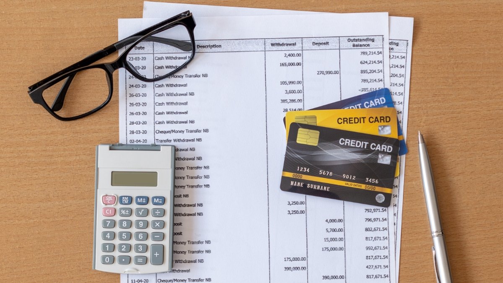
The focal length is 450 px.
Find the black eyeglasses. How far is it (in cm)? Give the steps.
Location: (130, 59)
Endpoints: (37, 103), (193, 32)
Apparent size = √((193 − 37)² + (103 − 32)²) = 171 px
Physical size ≈ 13.2 cm
Distance = focal length × physical size ÷ apparent size = 450 × 13.2 ÷ 171 = 34.7 cm
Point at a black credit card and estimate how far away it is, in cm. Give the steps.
Location: (339, 164)
Endpoints: (285, 155), (394, 173)
Apparent size = √((394 − 285)² + (173 − 155)²) = 110 px
Physical size ≈ 8.4 cm
Distance = focal length × physical size ÷ apparent size = 450 × 8.4 ÷ 110 = 34.4 cm
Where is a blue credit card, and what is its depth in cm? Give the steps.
Location: (369, 103)
Endpoints: (283, 119), (400, 126)
Apparent size = √((400 − 283)² + (126 − 119)²) = 117 px
Physical size ≈ 9.1 cm
Distance = focal length × physical size ÷ apparent size = 450 × 9.1 ÷ 117 = 35.0 cm
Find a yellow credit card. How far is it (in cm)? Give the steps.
Location: (350, 120)
Endpoints: (286, 115), (397, 125)
Apparent size = √((397 − 286)² + (125 − 115)²) = 111 px
Physical size ≈ 8.5 cm
Distance = focal length × physical size ÷ apparent size = 450 × 8.5 ÷ 111 = 34.5 cm
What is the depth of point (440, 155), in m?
0.35
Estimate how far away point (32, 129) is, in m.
0.35
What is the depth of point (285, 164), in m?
0.35
